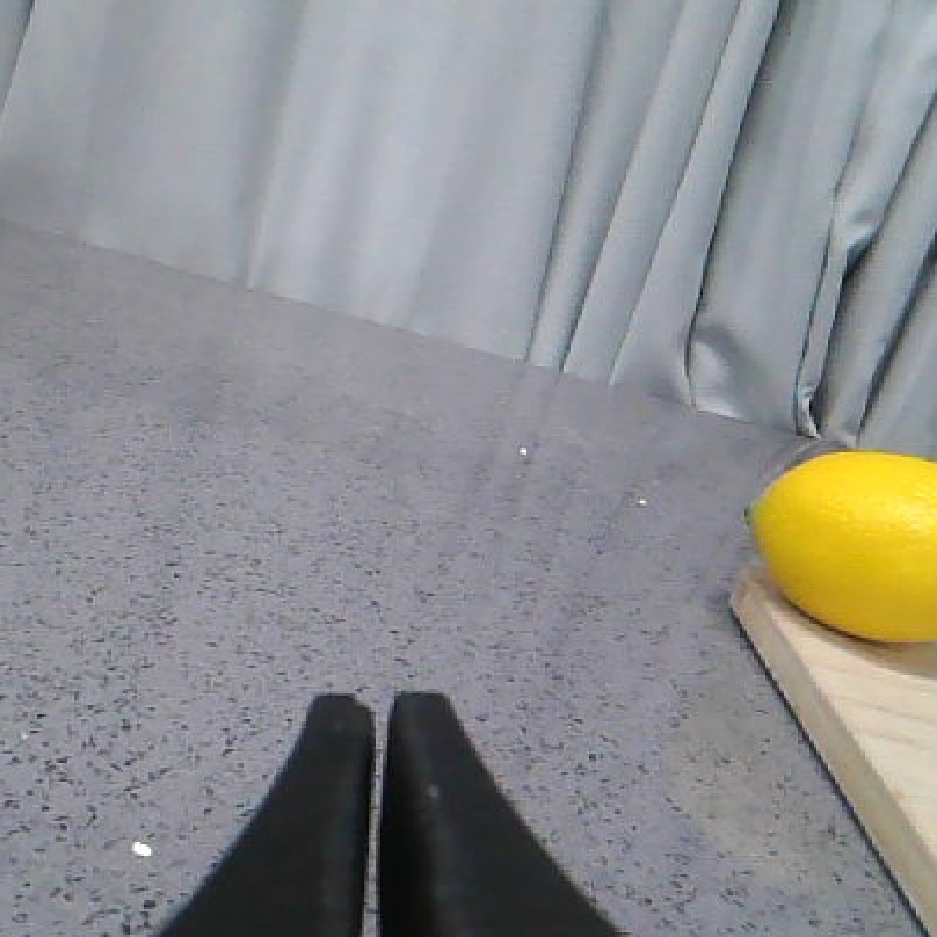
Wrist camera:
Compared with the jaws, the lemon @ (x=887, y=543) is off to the right.
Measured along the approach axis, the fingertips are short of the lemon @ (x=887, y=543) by 24.7 centimeters.
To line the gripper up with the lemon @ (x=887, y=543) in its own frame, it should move 17.1 centimeters to the right and 9.1 centimeters down.
